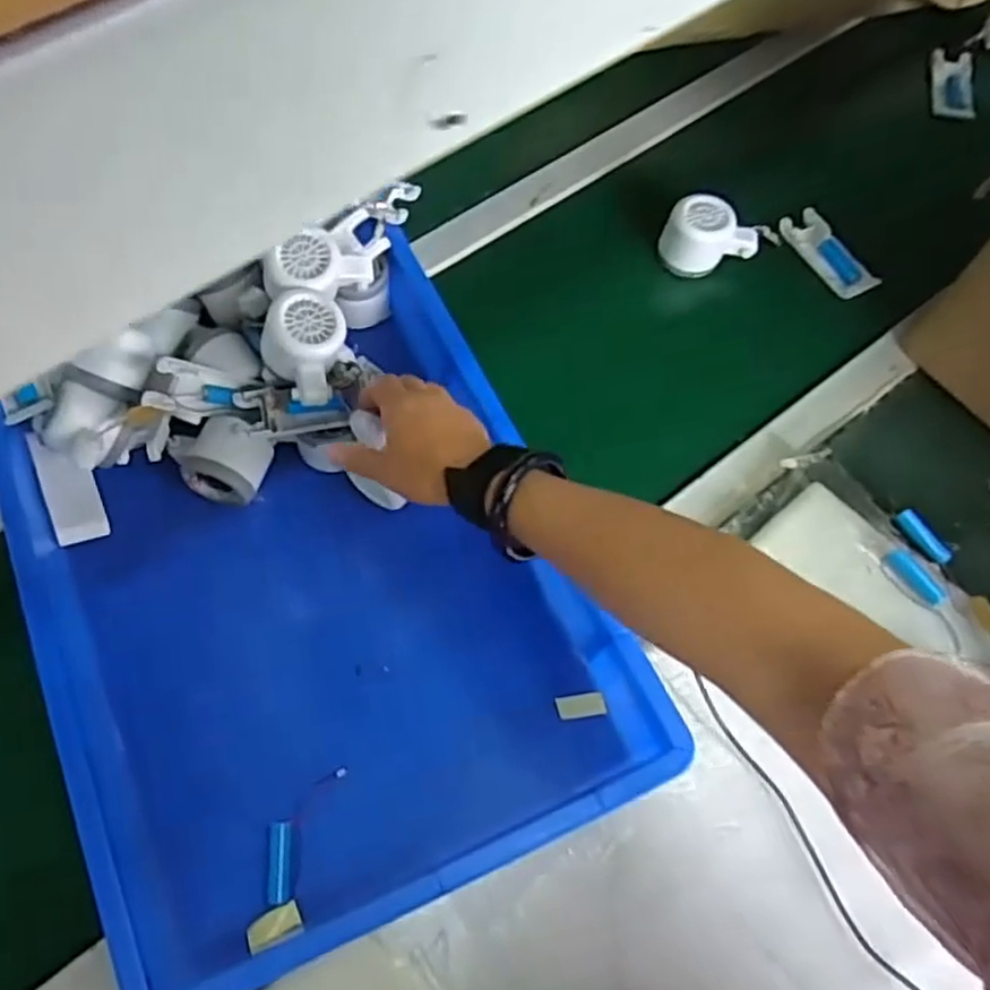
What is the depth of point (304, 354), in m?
0.556
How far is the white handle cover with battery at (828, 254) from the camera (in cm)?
75.1
